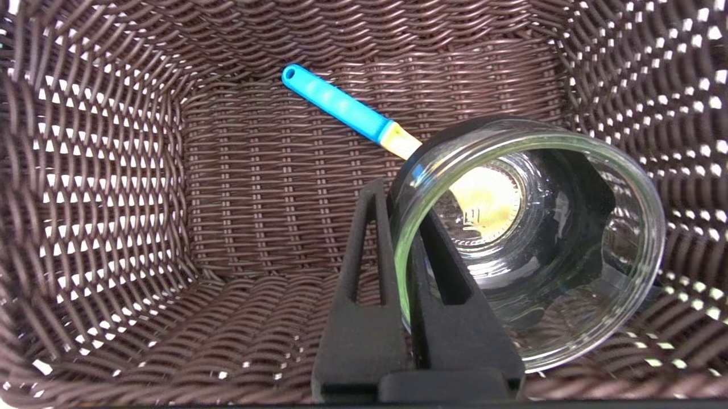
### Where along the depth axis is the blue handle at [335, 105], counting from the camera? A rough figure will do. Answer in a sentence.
From where the picture was taken, the blue handle at [335, 105] is about 20 cm away.

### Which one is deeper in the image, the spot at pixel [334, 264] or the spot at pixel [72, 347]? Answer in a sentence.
Of the spot at pixel [72, 347] and the spot at pixel [334, 264], the camera is farther from the spot at pixel [334, 264].

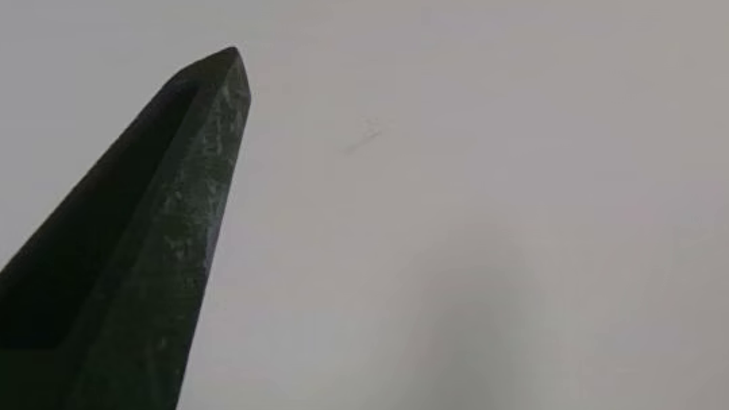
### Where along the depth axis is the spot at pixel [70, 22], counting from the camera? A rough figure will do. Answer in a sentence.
From where the picture was taken, the spot at pixel [70, 22] is about 31 cm away.

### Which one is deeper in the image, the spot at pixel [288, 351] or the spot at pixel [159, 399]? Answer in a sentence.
Of the spot at pixel [159, 399] and the spot at pixel [288, 351], the camera is farther from the spot at pixel [288, 351].

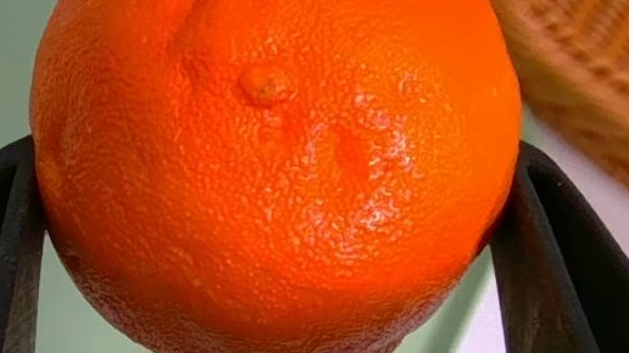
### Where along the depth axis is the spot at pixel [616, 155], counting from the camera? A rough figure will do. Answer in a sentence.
From where the picture was taken, the spot at pixel [616, 155] is about 38 cm away.

